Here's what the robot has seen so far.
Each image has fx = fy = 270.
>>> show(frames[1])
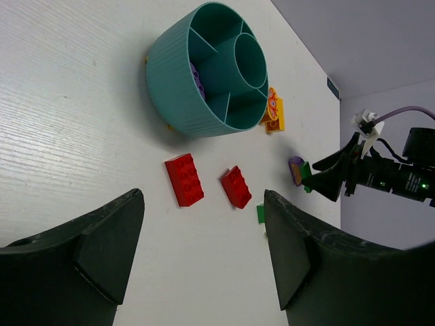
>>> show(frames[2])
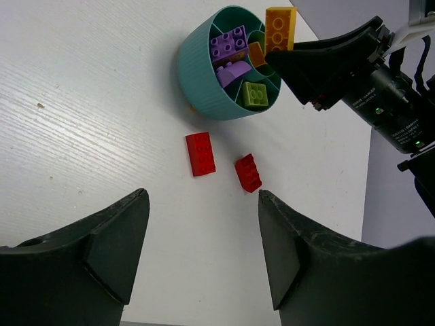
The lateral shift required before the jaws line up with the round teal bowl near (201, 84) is twelve millimetres left.
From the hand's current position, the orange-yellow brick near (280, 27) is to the right.
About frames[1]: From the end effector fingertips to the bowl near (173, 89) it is one hundred sixty-nine millimetres.
